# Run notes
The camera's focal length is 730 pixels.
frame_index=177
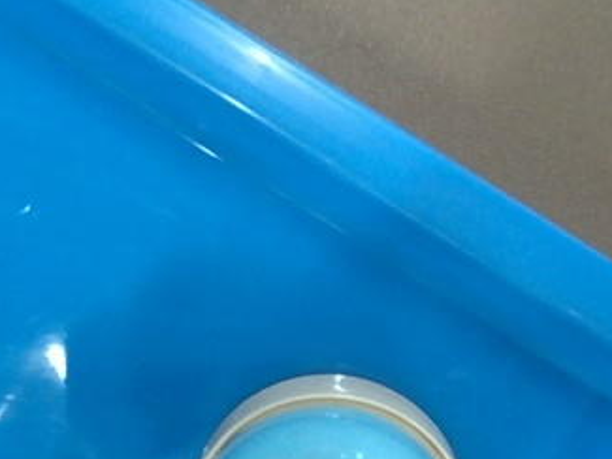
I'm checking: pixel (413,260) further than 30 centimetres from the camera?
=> nope
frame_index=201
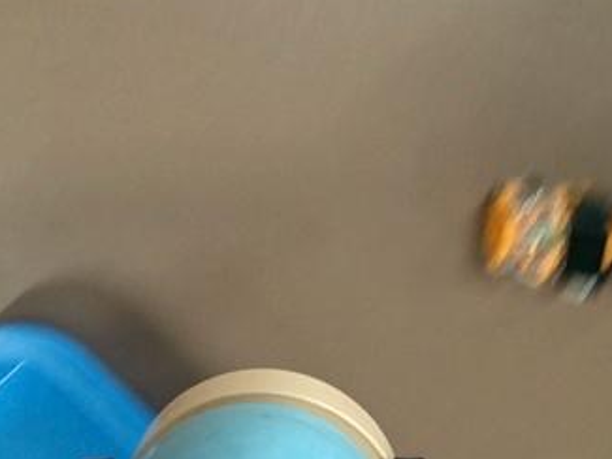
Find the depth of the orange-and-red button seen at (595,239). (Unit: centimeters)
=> 27.1 centimetres
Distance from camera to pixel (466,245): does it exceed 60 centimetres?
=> nope
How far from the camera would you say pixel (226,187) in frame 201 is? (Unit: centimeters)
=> 29.0 centimetres
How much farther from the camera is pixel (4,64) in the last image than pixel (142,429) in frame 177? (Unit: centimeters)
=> 10.1 centimetres
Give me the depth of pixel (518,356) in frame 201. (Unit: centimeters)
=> 31.4 centimetres
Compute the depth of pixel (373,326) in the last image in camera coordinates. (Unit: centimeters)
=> 30.6 centimetres
